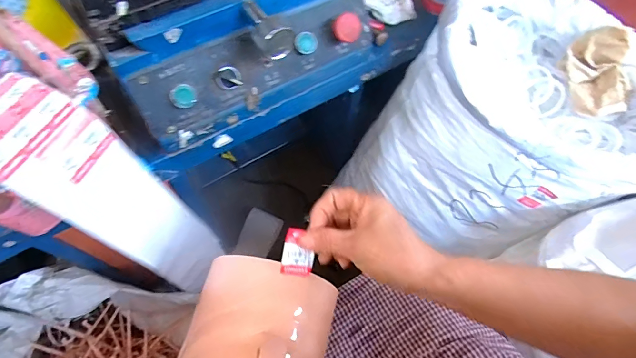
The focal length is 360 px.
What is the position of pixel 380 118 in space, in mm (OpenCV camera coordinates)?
(111, -108, 634)

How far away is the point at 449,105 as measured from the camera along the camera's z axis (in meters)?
0.482

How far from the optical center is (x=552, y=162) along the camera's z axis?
1.436 ft

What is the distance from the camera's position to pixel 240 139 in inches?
20.16

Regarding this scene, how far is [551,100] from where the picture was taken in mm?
523

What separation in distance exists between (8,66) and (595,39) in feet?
2.439

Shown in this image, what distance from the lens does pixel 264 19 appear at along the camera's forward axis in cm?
39.5

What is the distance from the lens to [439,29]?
19.13 inches

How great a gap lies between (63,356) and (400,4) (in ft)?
2.598

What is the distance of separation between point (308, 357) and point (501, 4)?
57.1 cm

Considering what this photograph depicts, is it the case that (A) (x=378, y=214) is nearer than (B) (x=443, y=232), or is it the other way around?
(A) (x=378, y=214)

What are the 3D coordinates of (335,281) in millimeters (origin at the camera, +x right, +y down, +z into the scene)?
(19, 114, 400)

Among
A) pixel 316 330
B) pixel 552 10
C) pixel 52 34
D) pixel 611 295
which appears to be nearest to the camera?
pixel 611 295

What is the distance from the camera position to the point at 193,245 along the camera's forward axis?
0.501 meters

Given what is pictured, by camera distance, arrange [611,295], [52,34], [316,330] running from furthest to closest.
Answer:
[52,34] → [316,330] → [611,295]

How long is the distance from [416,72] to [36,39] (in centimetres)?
45.4

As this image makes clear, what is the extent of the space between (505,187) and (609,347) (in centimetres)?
24.9

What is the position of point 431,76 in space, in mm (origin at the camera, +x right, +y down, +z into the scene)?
(155, -140, 491)

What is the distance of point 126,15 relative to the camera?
357 mm

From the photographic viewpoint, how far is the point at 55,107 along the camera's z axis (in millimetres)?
313

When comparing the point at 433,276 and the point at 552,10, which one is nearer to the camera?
the point at 433,276

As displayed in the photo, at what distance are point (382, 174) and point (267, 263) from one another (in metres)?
0.330

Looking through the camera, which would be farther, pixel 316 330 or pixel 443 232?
pixel 443 232
